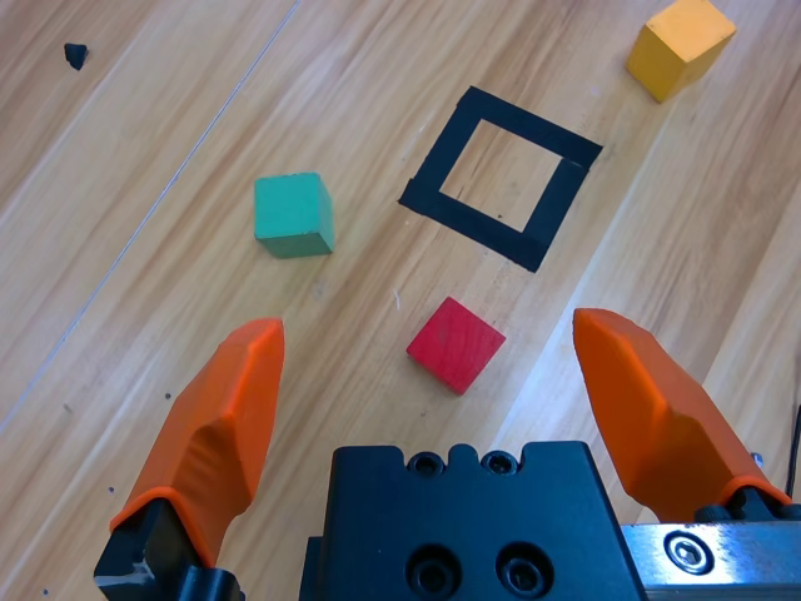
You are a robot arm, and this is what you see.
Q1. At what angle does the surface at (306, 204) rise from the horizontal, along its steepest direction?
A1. roughly 1 deg

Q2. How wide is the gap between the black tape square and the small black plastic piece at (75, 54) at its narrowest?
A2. roughly 0.28 m

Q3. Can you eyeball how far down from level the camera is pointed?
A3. roughly 76 deg

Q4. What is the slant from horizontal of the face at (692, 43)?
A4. roughly 1 deg

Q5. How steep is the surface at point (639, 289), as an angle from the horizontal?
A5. roughly 0 deg

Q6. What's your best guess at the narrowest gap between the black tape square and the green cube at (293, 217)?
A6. roughly 0.05 m

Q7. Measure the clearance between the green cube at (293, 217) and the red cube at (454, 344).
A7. roughly 0.08 m

